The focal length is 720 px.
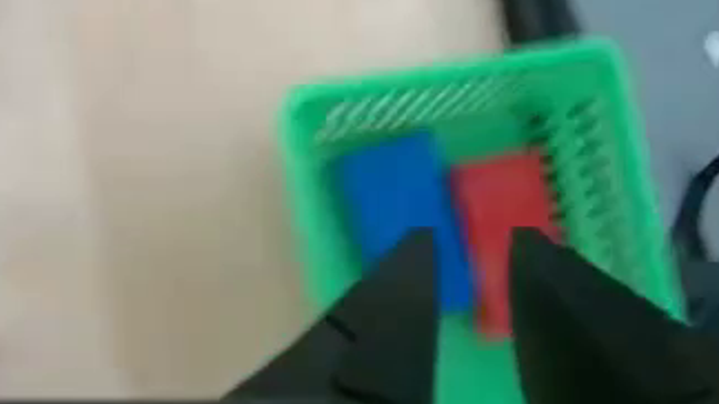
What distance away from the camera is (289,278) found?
0.26 meters

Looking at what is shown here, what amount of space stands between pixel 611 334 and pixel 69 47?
0.22 meters

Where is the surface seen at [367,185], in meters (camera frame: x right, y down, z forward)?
(0.003, -0.006, 0.246)

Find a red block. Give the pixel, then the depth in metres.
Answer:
[498,200], 0.250 metres

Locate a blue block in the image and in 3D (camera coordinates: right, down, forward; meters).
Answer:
(396, 192), at (0.013, -0.004, 0.246)

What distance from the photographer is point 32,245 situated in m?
0.23

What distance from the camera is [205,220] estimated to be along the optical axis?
0.816 ft

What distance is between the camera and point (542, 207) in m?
0.26

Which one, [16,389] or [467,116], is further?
[467,116]

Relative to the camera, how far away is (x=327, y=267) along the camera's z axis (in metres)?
0.21

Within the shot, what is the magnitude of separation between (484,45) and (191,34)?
0.365 ft

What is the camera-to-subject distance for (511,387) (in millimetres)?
272

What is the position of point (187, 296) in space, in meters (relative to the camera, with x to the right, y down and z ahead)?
(-0.057, 0.031, 0.246)

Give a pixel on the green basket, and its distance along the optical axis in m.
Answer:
(578, 94), 0.240 m

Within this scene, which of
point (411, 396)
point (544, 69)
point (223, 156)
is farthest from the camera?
point (223, 156)

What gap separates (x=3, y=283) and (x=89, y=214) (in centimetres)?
3.2

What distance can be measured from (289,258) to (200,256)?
0.03 metres

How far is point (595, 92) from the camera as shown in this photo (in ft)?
0.76

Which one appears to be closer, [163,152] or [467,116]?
[163,152]

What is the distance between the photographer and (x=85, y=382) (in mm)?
238
